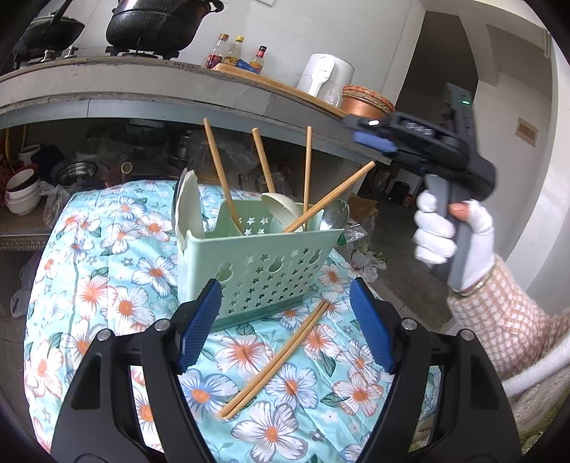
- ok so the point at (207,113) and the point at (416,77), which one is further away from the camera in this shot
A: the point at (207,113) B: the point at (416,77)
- B
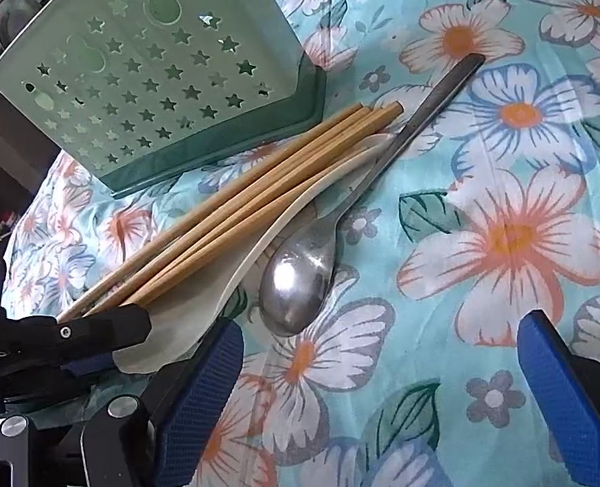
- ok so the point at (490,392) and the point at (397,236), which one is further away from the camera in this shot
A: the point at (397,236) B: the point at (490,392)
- A
